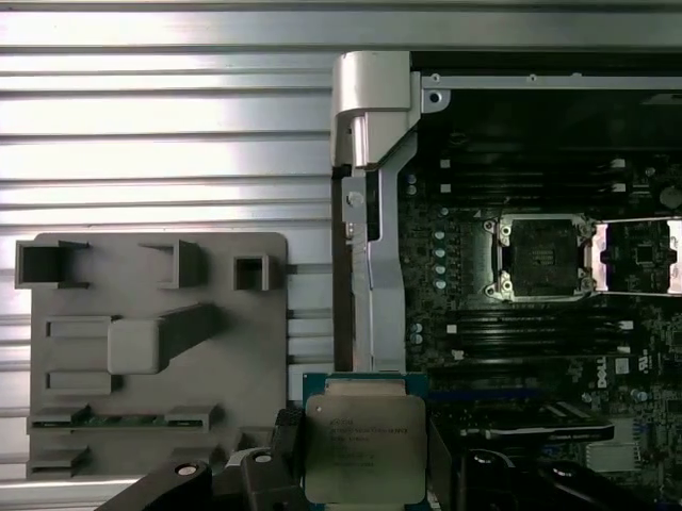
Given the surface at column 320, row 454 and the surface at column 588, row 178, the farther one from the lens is the surface at column 588, row 178.
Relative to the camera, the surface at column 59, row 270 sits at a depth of 36.1 cm.
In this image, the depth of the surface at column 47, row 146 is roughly 37.1 cm.
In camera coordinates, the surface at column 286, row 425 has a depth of 13.6 cm.
